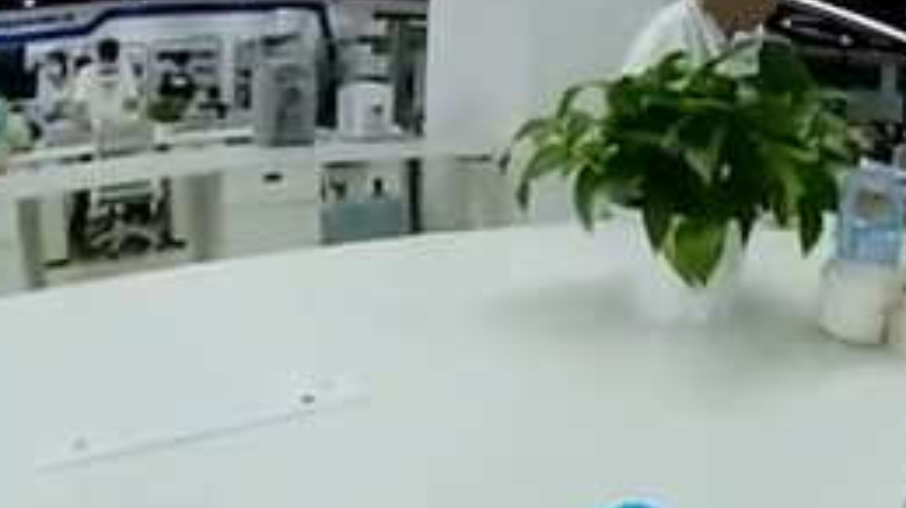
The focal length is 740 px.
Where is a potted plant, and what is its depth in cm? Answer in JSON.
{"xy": [725, 145], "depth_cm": 71.2}
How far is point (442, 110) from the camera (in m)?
3.521
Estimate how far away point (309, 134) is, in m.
3.205
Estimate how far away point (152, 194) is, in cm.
430.6
